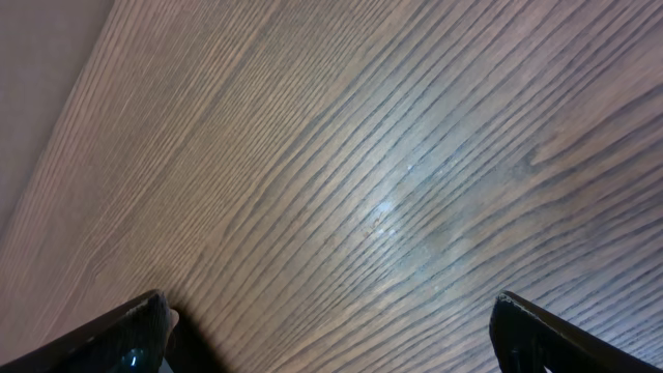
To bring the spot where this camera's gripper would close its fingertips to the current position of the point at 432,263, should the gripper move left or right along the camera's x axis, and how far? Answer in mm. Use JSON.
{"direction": "right", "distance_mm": 68}

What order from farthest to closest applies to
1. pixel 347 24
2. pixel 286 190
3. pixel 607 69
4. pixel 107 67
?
1. pixel 107 67
2. pixel 286 190
3. pixel 347 24
4. pixel 607 69

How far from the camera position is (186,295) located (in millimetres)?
319

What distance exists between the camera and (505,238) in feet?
0.657

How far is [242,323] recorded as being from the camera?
0.958 feet

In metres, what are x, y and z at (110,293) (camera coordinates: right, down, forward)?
(-0.243, 0.121, 0.370)

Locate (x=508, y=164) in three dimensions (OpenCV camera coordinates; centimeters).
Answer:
(10.6, -1.2, 19.7)

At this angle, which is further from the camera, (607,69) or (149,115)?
(149,115)

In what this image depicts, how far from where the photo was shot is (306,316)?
0.264 metres

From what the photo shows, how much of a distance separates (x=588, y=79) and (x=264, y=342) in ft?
0.954

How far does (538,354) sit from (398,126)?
16.6 centimetres

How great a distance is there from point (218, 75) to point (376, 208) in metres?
0.175

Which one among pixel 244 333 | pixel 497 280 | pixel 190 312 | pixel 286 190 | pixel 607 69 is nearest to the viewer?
pixel 607 69

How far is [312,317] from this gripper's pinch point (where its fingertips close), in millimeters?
181

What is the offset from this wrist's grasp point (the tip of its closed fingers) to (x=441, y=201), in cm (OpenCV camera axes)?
(7.2, -2.5, 11.9)

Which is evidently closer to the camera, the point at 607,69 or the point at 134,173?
the point at 607,69

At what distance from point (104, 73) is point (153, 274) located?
214mm

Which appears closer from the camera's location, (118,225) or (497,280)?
(497,280)

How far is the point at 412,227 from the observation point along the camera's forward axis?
0.732 ft

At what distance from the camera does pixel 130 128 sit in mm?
335

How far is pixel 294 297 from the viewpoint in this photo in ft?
0.877

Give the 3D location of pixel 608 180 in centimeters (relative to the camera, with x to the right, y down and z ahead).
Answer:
(14.9, -0.2, 17.7)

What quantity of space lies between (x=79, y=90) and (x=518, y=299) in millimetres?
448

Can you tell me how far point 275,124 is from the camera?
263 mm

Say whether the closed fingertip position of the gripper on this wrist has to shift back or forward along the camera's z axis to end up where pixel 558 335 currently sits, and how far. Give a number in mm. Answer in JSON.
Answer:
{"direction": "back", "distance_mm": 27}

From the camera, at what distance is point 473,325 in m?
0.211

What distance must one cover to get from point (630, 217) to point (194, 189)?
309mm
